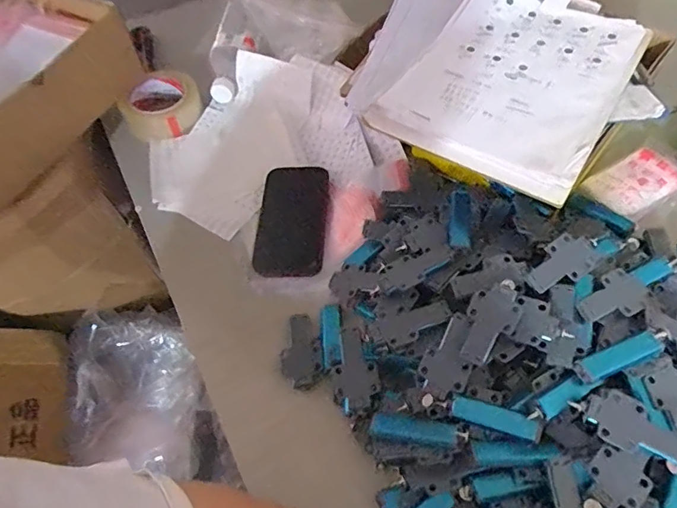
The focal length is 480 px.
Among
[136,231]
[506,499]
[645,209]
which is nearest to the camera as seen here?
[506,499]

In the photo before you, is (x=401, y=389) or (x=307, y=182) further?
(x=307, y=182)

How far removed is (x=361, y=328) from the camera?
47.5cm

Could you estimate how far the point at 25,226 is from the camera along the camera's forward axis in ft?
2.096

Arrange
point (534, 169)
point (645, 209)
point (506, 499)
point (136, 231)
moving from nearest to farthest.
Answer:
point (506, 499) → point (534, 169) → point (645, 209) → point (136, 231)

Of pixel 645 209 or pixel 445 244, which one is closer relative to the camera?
pixel 445 244

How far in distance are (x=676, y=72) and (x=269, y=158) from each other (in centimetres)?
61.4

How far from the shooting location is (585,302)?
17.60 inches

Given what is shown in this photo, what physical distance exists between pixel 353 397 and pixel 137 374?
48.5 cm

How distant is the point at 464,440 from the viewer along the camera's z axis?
1.340ft

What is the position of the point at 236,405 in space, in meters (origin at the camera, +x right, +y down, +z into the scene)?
(-0.105, 0.156, 0.489)

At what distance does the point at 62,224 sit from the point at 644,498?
0.741 metres

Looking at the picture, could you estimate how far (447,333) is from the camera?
44.0 centimetres

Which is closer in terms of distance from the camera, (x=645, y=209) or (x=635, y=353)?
(x=635, y=353)

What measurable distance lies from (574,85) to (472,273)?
10.09 inches

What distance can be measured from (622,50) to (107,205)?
722 mm

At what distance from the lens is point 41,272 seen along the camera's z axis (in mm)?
713

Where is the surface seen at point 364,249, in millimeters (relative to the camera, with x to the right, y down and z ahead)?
(30, -5, 545)

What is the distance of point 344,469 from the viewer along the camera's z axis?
44.3 cm

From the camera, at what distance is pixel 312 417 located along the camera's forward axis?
469mm

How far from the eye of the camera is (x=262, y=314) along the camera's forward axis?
0.528 meters

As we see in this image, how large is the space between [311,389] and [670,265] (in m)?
0.390

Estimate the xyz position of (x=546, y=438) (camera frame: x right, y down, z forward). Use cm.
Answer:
(17.6, 15.7, 40.4)
